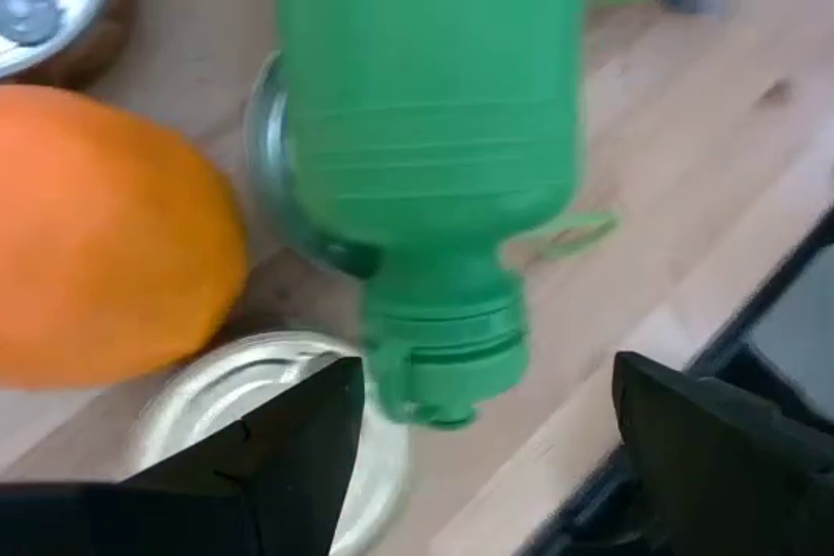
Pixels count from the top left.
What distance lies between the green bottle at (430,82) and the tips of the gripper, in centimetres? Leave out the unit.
6

